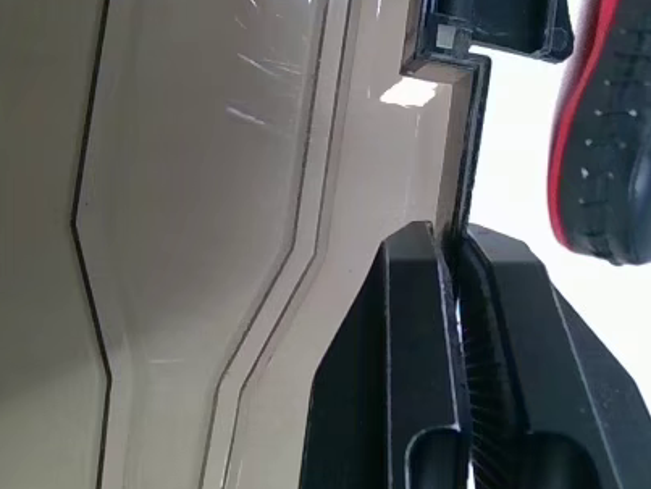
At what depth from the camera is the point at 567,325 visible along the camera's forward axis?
6.8 centimetres

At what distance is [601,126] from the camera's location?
22.8 centimetres

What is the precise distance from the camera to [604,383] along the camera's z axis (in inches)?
2.51

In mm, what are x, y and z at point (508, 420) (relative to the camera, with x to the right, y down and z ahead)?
(17, 16, 60)

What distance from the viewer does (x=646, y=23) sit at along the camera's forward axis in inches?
8.73

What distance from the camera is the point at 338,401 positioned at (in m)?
0.07

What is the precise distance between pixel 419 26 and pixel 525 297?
0.143 feet

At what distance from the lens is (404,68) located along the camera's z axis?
9.7 centimetres

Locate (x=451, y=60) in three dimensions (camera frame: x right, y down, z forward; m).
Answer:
(0.019, -0.027, 0.091)

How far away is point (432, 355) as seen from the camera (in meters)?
0.07

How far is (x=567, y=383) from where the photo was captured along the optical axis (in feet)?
0.20

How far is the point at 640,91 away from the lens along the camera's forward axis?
22.2cm

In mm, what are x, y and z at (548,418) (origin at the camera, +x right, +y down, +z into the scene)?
(21, 16, 59)
